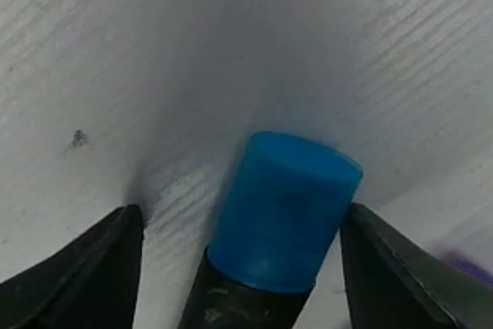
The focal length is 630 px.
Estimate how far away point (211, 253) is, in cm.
14.5
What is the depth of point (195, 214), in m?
0.15
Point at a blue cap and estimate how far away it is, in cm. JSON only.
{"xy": [294, 184], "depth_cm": 13.2}
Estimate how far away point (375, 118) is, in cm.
14.2
